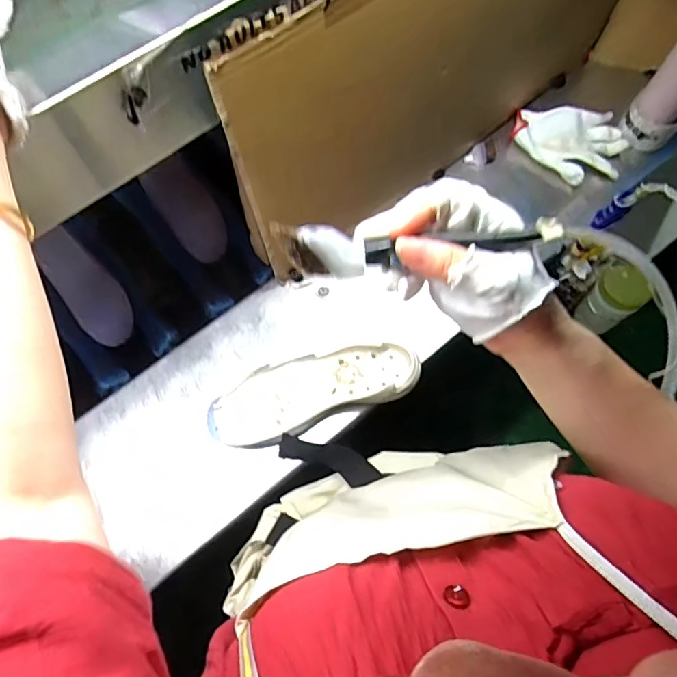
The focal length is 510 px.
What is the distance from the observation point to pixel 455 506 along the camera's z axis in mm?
314

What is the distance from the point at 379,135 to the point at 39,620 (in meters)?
0.539

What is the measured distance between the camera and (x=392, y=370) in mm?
678

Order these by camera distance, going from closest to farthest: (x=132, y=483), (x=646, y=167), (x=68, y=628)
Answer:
(x=68, y=628) < (x=132, y=483) < (x=646, y=167)

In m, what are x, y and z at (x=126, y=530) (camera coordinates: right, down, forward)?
(-0.272, 0.247, 0.654)

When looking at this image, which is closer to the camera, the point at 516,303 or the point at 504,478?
the point at 516,303

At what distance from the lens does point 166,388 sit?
70.7 cm

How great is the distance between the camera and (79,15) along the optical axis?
1.188 ft

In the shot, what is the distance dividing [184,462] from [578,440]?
511 mm

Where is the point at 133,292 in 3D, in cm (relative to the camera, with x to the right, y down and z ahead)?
(-31.9, -7.2, 79.0)

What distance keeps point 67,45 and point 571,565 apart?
43.9cm

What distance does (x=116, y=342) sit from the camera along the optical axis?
79.1cm

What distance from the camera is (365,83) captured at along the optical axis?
0.524m

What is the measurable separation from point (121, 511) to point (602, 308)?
773 millimetres

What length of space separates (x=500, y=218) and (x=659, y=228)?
961 millimetres

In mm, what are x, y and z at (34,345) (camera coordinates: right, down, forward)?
(-160, 4, 268)

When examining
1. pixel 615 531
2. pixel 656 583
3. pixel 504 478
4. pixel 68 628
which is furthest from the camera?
pixel 504 478

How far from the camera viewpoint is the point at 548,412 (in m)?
0.359

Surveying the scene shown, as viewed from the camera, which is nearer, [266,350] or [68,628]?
[68,628]

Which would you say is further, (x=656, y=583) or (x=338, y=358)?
(x=338, y=358)

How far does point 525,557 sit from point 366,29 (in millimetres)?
468

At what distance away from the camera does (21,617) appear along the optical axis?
0.189m

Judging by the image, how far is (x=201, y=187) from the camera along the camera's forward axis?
2.639ft
